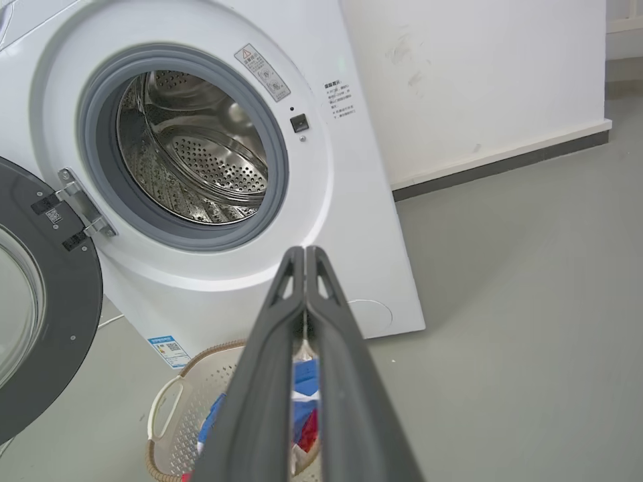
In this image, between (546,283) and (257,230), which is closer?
(257,230)

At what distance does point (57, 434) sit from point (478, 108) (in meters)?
1.476

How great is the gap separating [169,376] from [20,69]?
0.726 meters

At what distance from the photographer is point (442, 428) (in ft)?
1.781

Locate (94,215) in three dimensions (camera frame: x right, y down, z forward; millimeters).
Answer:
(-414, -46, 568)

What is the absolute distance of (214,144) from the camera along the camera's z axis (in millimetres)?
879

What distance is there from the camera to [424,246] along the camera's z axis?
3.053ft

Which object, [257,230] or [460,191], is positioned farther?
[460,191]

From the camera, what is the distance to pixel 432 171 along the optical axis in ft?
3.630

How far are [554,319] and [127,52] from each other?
834mm

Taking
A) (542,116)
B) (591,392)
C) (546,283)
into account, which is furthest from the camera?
(542,116)

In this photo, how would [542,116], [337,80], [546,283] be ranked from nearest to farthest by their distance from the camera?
[337,80] < [546,283] < [542,116]

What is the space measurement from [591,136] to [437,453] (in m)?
1.037

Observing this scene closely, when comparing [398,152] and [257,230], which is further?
[398,152]

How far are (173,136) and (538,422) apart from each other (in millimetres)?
994

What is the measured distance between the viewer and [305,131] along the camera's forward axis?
475 mm

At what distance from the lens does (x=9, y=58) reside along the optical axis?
418mm

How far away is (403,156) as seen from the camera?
108.7cm

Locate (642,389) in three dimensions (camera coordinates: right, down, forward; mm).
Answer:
(473, 219, 492)

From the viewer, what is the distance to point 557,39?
885 mm

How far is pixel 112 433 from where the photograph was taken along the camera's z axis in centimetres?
74.1

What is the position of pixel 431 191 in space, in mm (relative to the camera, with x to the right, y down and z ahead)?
(373, -169, 1148)

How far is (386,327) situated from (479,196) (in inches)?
23.34
